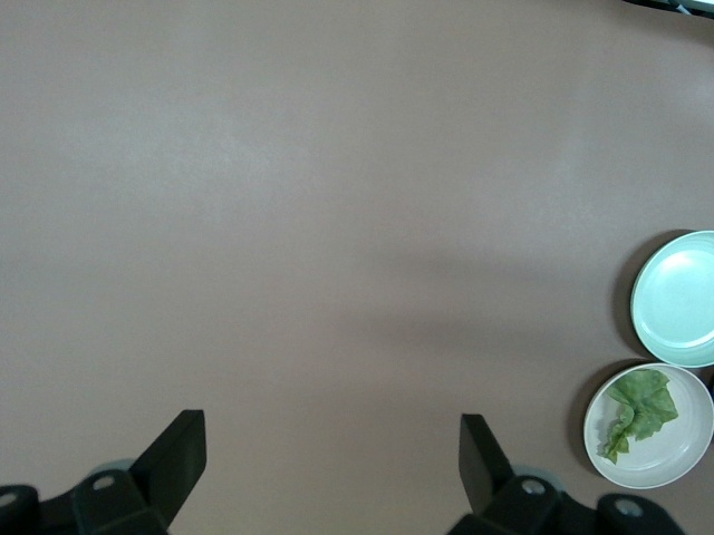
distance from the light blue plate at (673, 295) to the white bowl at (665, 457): 25.2 centimeters
